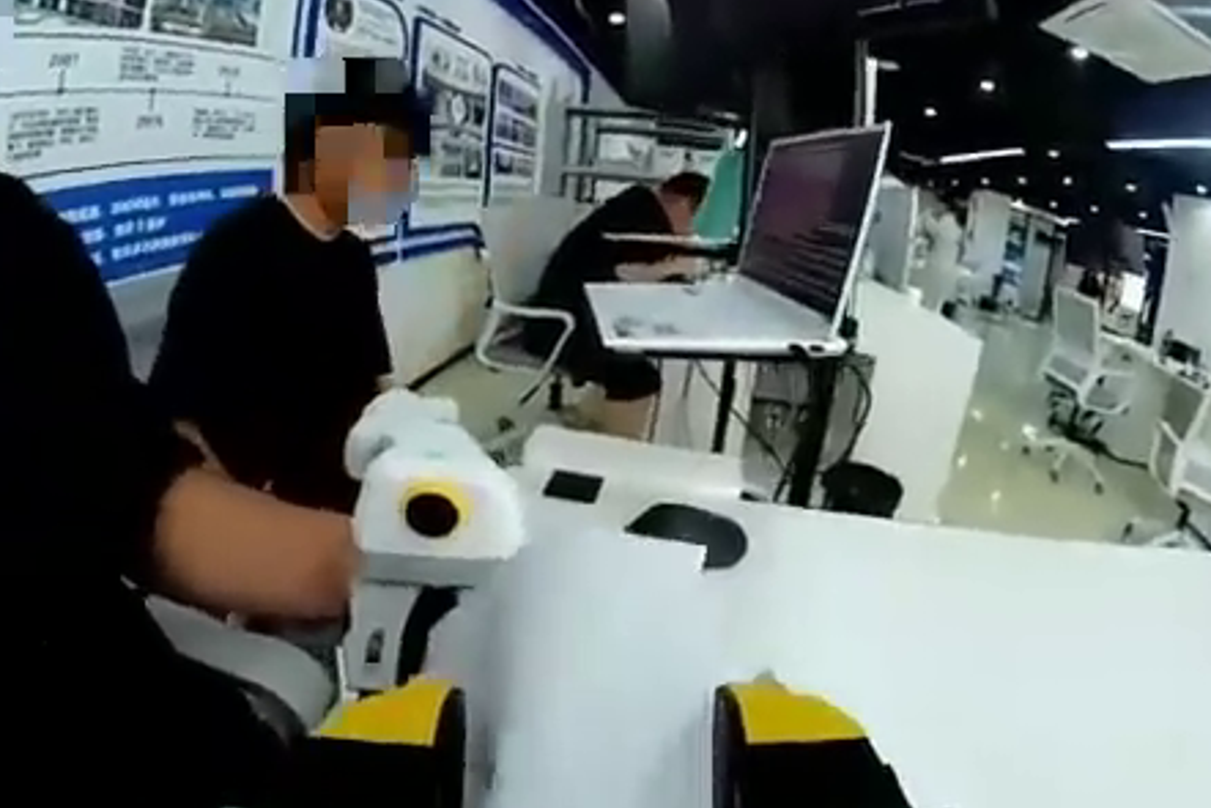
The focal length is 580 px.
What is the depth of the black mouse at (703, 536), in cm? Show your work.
True size ≈ 8.6 cm
Edges: (647, 509), (741, 555)
Size in pixels = √((741 - 647)² + (555 - 509)²) = 105 px
Distance = focal length × true size / size in pixels = 580 × 8.6 / 105 = 47.5 cm
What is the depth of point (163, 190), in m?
1.13
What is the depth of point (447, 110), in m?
2.60
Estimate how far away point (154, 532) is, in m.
0.33
